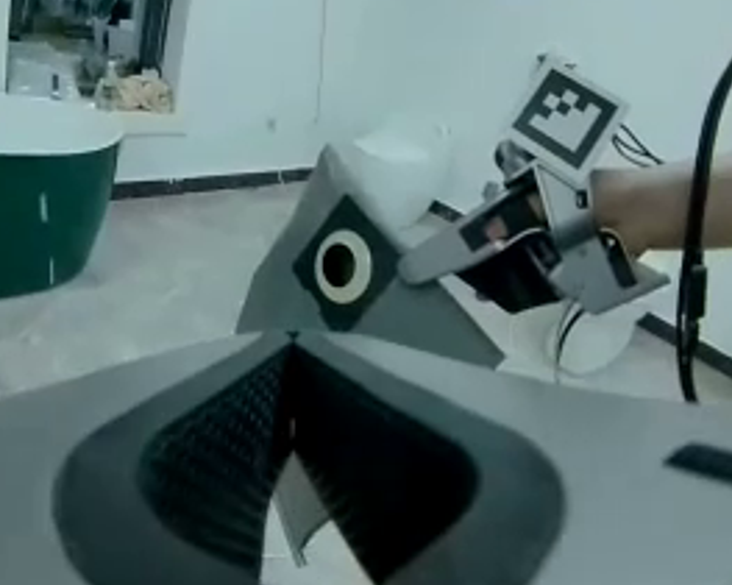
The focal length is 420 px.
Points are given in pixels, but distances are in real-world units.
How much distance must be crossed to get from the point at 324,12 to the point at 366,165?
90.7 cm

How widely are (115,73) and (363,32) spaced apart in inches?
58.93

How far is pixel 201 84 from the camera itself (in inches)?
68.10

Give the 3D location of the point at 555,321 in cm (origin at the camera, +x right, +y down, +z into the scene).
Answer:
(84.9, 16.1, 197.2)

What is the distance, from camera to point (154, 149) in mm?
1755

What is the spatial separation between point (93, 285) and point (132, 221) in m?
0.482

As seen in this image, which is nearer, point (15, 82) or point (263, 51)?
point (15, 82)

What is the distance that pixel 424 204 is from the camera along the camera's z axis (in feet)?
8.002

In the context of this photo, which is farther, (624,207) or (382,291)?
(382,291)

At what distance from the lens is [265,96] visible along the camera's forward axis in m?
2.026

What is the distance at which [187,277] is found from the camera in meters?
1.517

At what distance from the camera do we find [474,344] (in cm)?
32.1

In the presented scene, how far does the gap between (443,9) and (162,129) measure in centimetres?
180.4

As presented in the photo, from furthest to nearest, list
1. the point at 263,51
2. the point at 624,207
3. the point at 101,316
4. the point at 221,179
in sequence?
the point at 221,179 > the point at 263,51 > the point at 101,316 > the point at 624,207

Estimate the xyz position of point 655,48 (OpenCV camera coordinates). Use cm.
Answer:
(145.3, -101.7, 165.9)

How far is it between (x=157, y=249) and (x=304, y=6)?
57.87 inches

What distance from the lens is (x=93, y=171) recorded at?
3.401ft

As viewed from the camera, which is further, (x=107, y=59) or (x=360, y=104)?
(x=360, y=104)

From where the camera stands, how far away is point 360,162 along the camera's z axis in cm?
209.6

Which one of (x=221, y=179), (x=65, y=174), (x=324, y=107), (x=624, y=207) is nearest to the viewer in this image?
(x=624, y=207)

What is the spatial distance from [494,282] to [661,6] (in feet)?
7.239

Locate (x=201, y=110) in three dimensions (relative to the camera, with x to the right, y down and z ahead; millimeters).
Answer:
(-796, -859, 1812)

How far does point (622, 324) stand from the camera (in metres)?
1.710
